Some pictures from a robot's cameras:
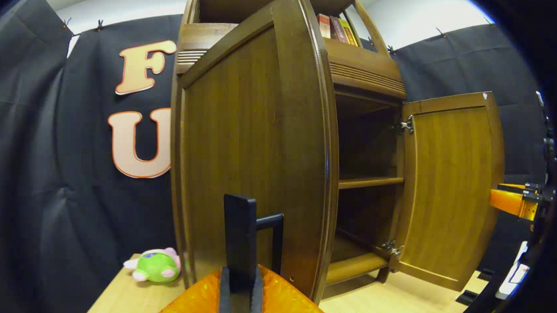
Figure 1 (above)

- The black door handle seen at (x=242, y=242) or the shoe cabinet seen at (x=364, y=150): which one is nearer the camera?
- The black door handle
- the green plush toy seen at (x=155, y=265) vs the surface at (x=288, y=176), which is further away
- The green plush toy seen at (x=155, y=265)
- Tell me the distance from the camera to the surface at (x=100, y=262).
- Approximately 593 millimetres
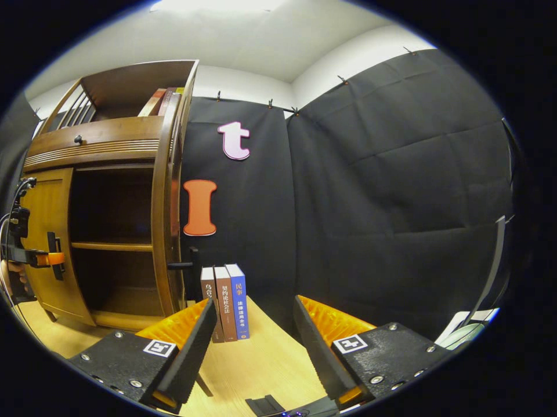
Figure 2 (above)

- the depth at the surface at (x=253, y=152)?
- Approximately 1125 millimetres
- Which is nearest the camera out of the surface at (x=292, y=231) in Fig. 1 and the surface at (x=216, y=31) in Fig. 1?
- The surface at (x=292, y=231) in Fig. 1
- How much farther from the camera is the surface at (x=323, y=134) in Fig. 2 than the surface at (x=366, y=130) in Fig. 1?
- 370 millimetres
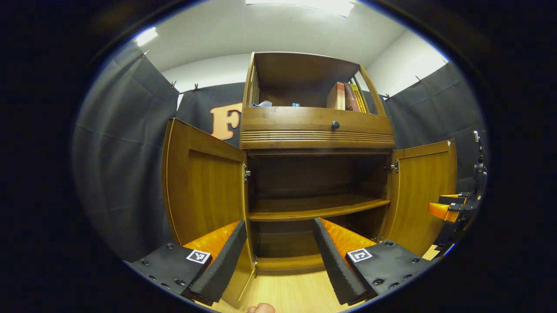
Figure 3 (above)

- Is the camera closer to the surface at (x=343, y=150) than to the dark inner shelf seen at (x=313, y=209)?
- Yep
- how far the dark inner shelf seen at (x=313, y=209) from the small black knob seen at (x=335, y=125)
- Approximately 345 millimetres
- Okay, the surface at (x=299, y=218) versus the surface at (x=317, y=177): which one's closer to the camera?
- The surface at (x=299, y=218)
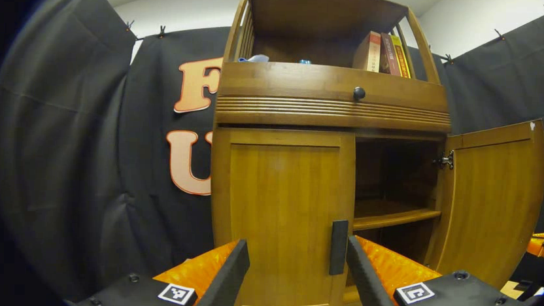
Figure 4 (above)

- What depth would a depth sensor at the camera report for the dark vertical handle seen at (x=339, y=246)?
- Approximately 378 millimetres
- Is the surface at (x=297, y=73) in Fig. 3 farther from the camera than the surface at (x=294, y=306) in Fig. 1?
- Yep
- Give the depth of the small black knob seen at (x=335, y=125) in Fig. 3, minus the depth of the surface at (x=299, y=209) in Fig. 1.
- 267 millimetres
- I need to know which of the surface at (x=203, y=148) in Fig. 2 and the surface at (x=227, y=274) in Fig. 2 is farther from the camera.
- The surface at (x=203, y=148) in Fig. 2
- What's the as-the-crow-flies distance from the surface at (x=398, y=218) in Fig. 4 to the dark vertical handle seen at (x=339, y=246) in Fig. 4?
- Approximately 174 millimetres
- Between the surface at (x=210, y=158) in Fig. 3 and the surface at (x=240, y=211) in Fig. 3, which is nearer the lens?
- The surface at (x=210, y=158) in Fig. 3
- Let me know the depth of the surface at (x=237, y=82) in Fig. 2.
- Approximately 1772 millimetres
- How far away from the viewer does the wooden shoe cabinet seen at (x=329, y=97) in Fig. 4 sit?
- Approximately 403 millimetres
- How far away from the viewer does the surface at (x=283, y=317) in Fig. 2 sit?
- Approximately 1059 millimetres
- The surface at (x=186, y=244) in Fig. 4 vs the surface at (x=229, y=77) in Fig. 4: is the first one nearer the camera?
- Nope
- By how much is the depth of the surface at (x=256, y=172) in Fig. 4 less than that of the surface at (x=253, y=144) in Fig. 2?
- 742 millimetres
